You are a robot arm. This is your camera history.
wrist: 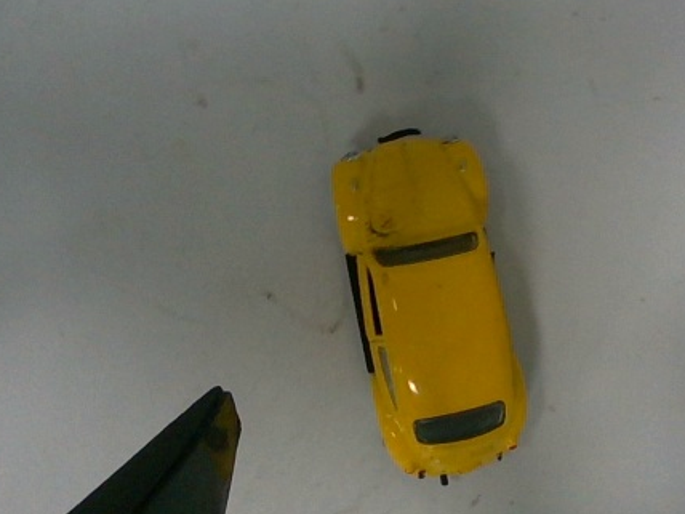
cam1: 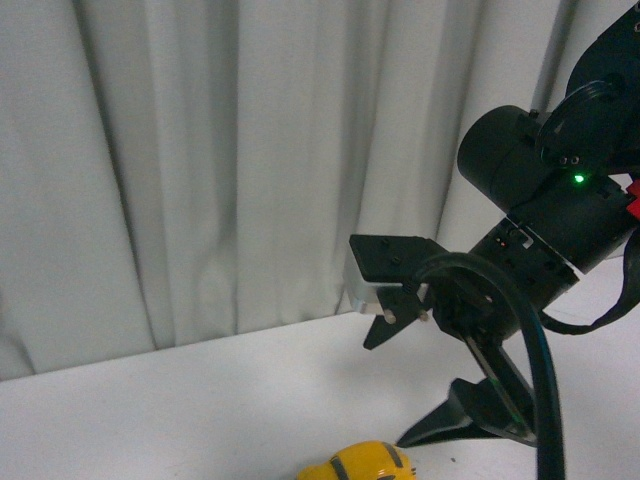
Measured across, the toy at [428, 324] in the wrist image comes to 0.043 metres.
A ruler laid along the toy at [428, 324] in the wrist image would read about 0.100 metres.
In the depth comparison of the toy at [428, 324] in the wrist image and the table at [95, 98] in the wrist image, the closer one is the toy.
